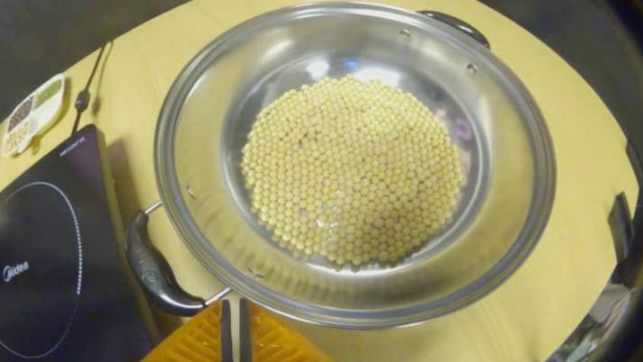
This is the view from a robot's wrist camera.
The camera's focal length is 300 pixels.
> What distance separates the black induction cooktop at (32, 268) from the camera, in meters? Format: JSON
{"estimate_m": 0.140}
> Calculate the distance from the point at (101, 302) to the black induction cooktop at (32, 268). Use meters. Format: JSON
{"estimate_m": 0.095}
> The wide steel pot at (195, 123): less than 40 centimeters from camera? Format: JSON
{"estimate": true}
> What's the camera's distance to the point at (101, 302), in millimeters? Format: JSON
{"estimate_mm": 137}
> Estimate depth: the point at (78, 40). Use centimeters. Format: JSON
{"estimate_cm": 32.7}
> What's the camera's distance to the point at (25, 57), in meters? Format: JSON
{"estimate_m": 0.265}
